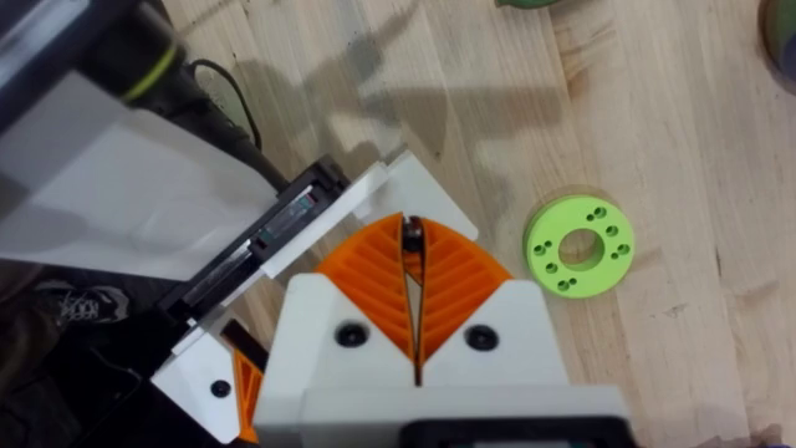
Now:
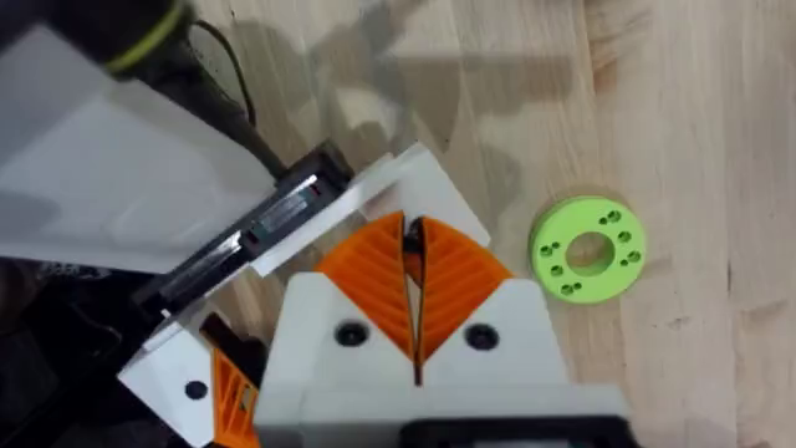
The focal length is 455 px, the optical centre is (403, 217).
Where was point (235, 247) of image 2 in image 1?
[247, 253]
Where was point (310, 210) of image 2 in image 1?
[309, 216]
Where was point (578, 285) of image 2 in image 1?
[574, 280]
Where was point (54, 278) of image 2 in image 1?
[73, 323]
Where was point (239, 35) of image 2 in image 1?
[241, 73]
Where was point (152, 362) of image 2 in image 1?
[180, 365]
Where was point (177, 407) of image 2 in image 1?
[204, 406]
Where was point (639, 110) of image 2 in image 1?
[613, 112]
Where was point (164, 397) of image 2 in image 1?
[192, 397]
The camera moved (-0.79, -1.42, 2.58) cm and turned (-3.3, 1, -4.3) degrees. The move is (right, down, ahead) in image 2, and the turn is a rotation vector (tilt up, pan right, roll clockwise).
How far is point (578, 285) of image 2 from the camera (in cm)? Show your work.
In image 1: (574, 280)
Lens distortion: small
With the camera's turn undone = (574, 280) rotated by (3.3, -1, 4.3) degrees = (560, 265)
Shift in y = 265 - 285 = -20 px
Pixels from centre = 265 - 217 = 48 px
Depth = (focal length · move down - pixels from centre · move ahead) / shift = (455 · (-1.42) - 48 · 2.58) / (-20) = (-646.1 - 123.84) / (-20) = -769.94 / (-20) = 38.5 cm
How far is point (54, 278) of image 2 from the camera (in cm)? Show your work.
In image 1: (73, 323)
Lens distortion: small
With the camera's turn undone = (73, 323) rotated by (3.3, -1, 4.3) degrees = (58, 272)
Shift in y = 272 - 278 = -6 px, too small to triangulate
Depth by eye ≈ 123.9 cm
